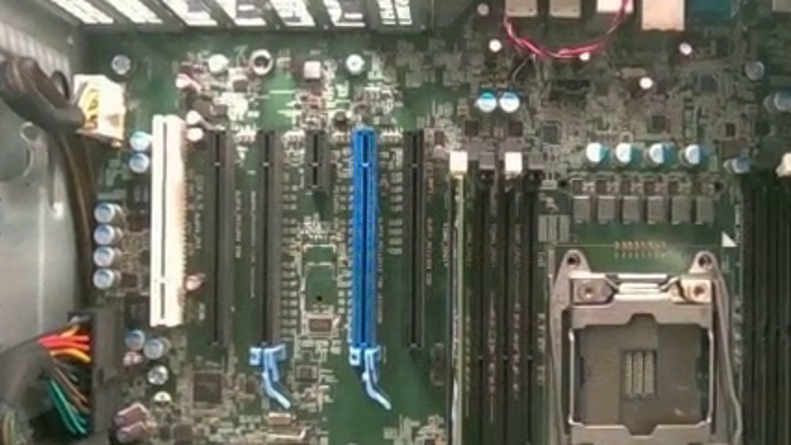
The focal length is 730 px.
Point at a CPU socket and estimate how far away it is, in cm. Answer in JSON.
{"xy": [643, 388], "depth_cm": 31.1}
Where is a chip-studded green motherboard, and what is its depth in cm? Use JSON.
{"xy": [638, 136], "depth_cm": 31.5}
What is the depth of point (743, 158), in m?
0.310
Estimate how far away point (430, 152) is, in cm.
31.4
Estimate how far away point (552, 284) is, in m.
0.308
